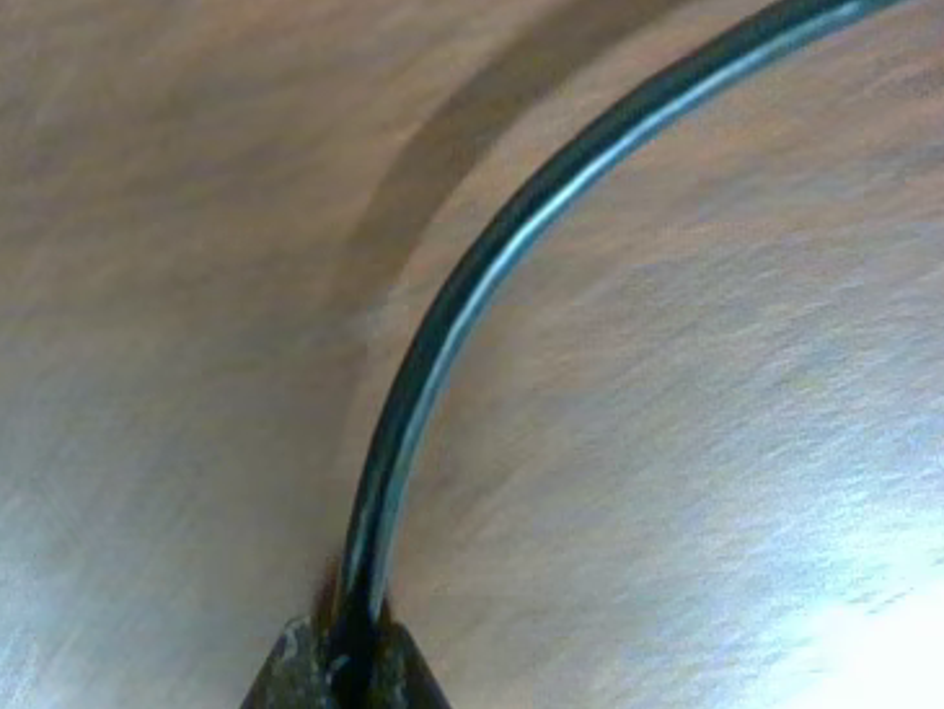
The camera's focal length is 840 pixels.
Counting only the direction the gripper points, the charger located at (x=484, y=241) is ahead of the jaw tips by 1.4 centimeters.
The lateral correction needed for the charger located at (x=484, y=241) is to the right.
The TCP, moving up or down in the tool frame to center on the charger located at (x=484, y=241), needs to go 4.5 centimeters up.
